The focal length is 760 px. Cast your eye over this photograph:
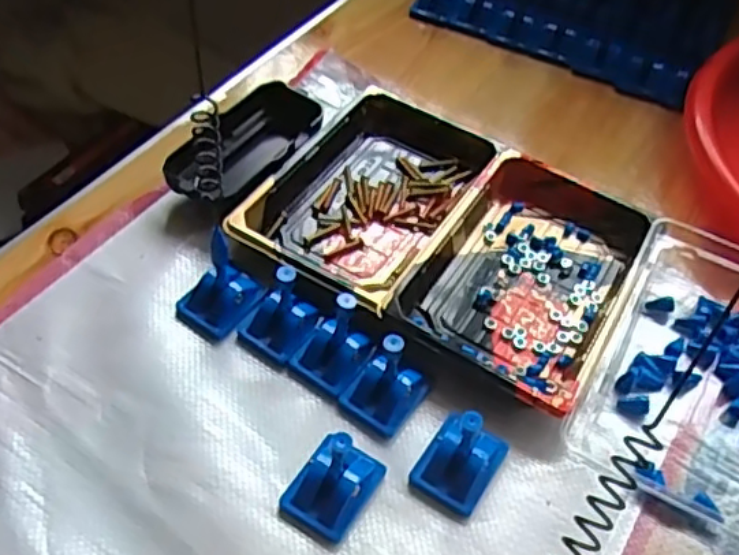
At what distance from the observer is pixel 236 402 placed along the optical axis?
0.391 metres

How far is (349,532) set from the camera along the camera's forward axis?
0.350 m

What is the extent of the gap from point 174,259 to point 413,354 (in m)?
0.156

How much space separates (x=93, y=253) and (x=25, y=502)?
0.504 ft

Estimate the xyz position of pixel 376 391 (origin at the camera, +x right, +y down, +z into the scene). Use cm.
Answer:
(0.3, 5.8, 38.7)

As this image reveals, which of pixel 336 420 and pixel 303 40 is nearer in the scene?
pixel 336 420

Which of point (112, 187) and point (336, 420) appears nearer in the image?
point (336, 420)

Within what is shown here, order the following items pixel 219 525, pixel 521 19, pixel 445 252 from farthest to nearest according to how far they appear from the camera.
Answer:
pixel 521 19 > pixel 445 252 > pixel 219 525

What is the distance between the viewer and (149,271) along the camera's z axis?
1.459 ft

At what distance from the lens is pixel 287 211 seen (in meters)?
0.477

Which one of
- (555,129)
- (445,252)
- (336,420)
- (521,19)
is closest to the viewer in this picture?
(336,420)

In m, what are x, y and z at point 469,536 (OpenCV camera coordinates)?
(0.046, 0.120, 0.354)

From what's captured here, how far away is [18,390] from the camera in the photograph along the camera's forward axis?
38.5 cm

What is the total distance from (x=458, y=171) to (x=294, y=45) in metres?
0.193

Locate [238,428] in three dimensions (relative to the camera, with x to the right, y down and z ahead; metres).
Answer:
(-0.066, 0.076, 0.382)

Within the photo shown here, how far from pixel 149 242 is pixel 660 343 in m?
0.302

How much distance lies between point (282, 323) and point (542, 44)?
1.134 ft

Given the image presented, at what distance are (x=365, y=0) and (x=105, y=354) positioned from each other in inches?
15.47

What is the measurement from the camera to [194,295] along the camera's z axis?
421 mm

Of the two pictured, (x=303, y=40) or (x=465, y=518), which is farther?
(x=303, y=40)

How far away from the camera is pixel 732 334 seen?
0.429 metres

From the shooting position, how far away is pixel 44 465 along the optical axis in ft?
1.186

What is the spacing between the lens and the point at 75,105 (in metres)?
1.109
